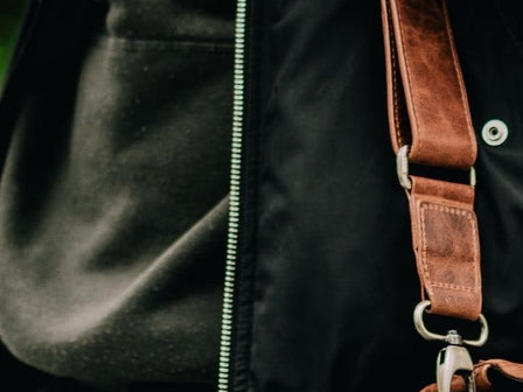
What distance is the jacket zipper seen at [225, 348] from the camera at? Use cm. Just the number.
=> 120.4
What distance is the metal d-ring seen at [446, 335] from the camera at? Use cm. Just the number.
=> 118.0
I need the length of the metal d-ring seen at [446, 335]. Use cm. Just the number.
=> 4.3
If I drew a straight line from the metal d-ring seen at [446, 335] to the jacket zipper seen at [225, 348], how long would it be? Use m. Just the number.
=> 0.131
